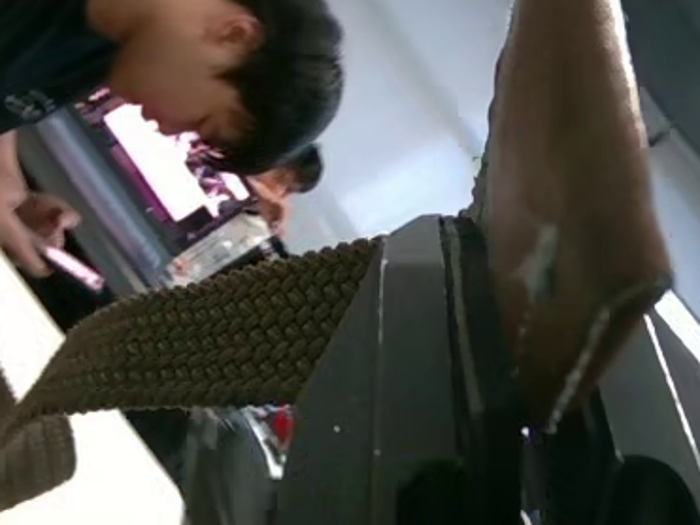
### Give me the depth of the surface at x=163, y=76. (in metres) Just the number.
0.942

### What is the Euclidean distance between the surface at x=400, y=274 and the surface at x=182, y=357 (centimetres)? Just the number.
5.6

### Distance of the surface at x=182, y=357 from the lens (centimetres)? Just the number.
11.8

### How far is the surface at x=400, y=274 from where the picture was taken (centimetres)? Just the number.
7.4

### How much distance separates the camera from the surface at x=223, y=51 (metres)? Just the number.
0.922

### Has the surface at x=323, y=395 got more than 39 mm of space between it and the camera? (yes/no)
yes

